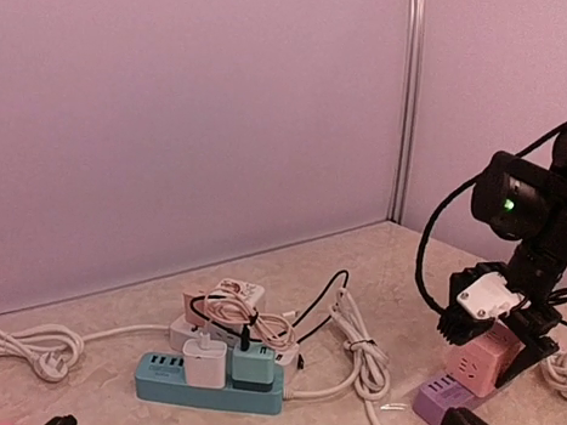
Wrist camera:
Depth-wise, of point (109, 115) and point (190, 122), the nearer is point (109, 115).
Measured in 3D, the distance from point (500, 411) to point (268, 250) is 56 cm.
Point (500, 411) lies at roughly 42 cm from the camera.
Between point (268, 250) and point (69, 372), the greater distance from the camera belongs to point (268, 250).
